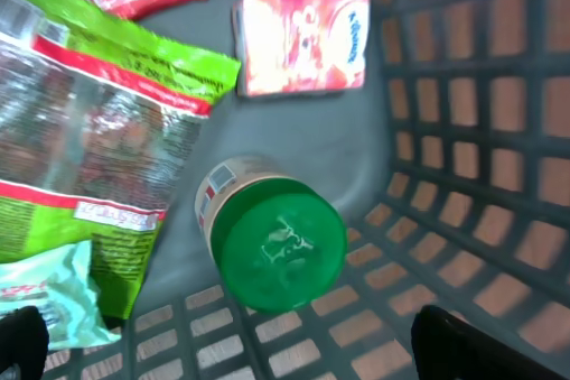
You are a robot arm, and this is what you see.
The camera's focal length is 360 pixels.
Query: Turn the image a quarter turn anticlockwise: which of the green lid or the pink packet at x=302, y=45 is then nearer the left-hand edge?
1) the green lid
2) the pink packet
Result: 2) the pink packet
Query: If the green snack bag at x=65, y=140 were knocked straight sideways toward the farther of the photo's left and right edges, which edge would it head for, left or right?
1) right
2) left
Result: 1) right
